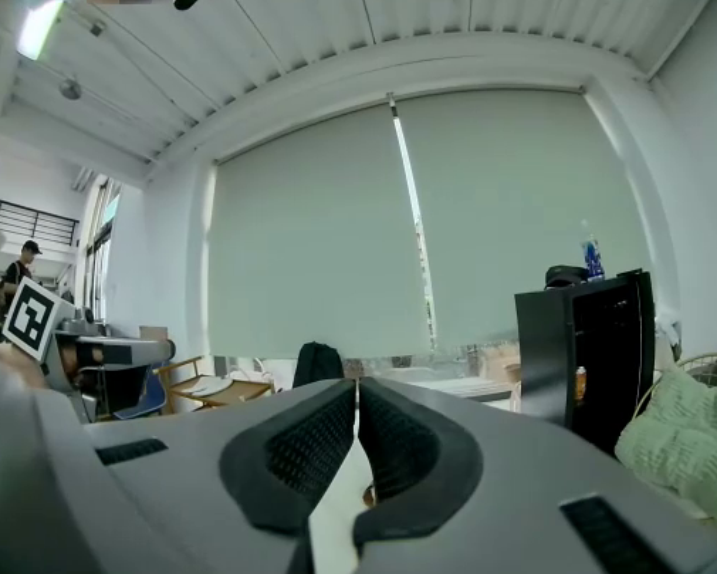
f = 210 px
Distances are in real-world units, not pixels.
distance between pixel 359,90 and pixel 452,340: 184 centimeters
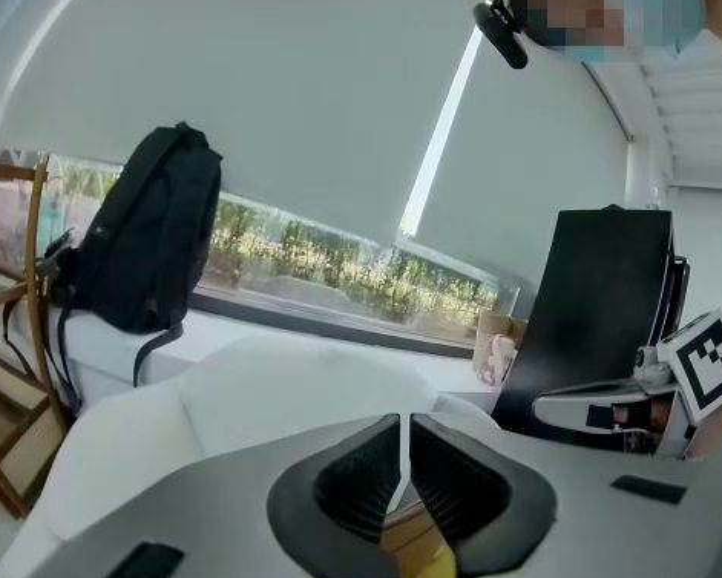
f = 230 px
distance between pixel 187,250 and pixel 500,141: 108 centimeters
